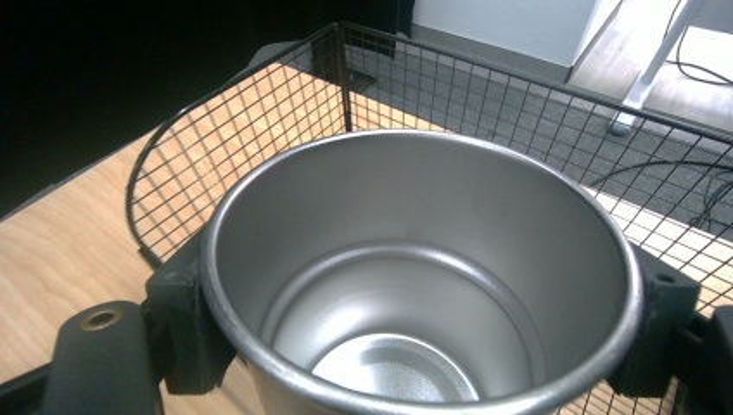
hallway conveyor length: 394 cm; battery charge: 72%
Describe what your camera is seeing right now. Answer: An empty metal cup is held between two black gripper fingers above a wooden surface, with a black wire mesh behind it and a floor with cables in the background.
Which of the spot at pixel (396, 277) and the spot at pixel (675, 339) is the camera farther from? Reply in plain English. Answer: The spot at pixel (396, 277), it's more distant.
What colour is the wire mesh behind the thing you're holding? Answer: The wire mesh is black.
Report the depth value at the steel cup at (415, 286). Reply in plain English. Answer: Close to 0.125 m.
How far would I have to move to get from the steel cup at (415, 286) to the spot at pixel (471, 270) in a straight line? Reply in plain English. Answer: The distance is about 0.019 m.
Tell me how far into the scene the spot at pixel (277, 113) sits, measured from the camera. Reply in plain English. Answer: Roughly 0.502 m from the viewpoint.
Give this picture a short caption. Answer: A robot gripper holding an empty metal cup beside a wire mesh.
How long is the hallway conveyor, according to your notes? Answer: 394 cm
